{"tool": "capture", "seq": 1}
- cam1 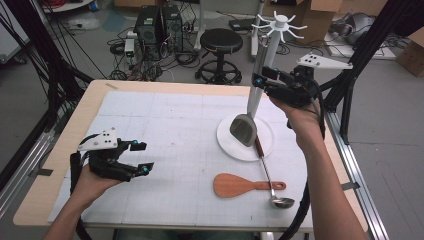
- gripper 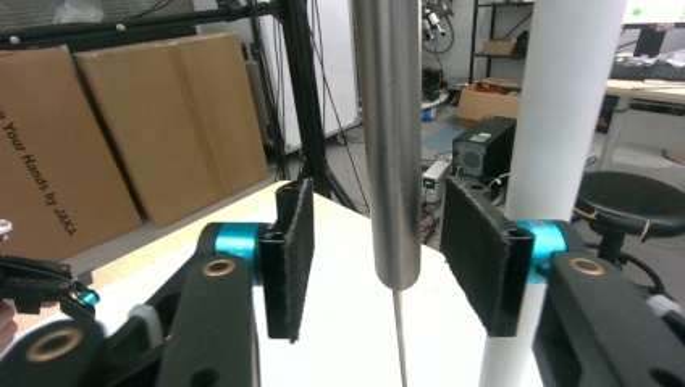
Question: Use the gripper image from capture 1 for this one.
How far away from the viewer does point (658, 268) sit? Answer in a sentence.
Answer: It's 1.40 m away.

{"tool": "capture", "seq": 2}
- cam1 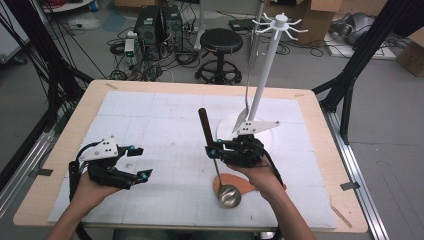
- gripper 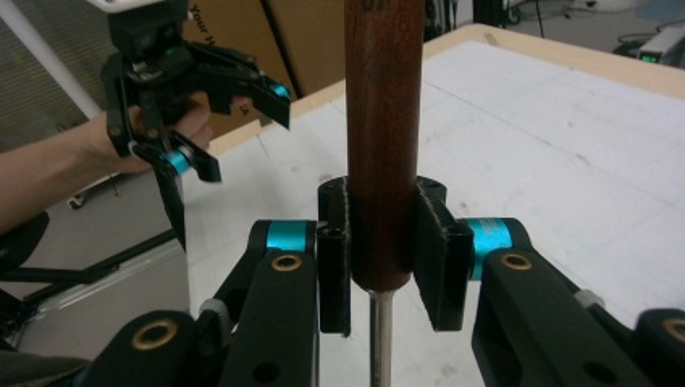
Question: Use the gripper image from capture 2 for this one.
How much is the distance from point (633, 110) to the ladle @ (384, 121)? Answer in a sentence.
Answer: I get 0.40 m.

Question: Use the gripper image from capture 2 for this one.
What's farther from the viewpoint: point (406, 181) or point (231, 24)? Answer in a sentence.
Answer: Point (231, 24) is farther.

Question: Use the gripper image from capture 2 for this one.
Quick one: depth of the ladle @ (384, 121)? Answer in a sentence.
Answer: The camera is 0.08 m from the ladle @ (384, 121).

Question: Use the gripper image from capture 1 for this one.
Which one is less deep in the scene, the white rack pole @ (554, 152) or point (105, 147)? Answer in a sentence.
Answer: The white rack pole @ (554, 152) is closer to the camera.

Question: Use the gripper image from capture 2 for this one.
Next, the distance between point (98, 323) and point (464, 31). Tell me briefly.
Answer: 1.47 m or so.

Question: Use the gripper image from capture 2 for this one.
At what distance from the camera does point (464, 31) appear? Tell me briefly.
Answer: Roughly 0.67 m.

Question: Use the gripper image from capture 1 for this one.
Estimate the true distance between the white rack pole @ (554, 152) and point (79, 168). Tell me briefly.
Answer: Approximately 2.04 m.

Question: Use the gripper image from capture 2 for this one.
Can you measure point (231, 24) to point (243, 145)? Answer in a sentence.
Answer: My estimate is 1.41 m.

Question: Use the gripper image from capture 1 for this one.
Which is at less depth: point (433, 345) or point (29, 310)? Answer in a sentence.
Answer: I'd say point (29, 310).

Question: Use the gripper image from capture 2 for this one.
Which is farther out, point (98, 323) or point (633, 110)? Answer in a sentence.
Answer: I'd go with point (98, 323).

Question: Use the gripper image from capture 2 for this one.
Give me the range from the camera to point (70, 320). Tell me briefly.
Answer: Maybe 1.29 m.

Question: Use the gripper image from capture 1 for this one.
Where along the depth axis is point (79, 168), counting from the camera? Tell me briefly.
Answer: Roughly 1.65 m.

